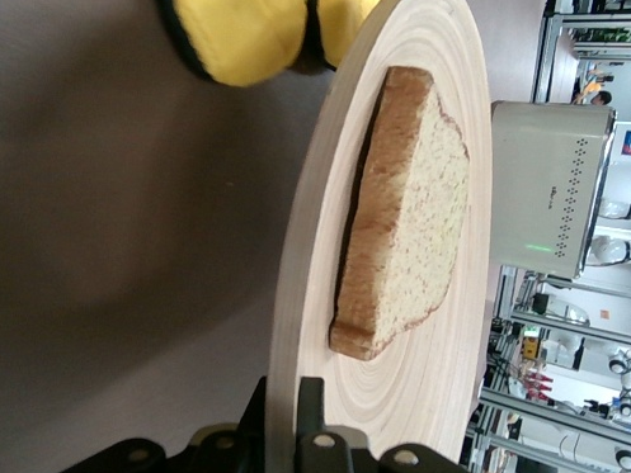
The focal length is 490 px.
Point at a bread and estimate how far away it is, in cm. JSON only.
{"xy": [411, 195], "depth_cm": 17.2}
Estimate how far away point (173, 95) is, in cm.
18.9
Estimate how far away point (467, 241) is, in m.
0.318
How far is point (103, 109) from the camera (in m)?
0.162
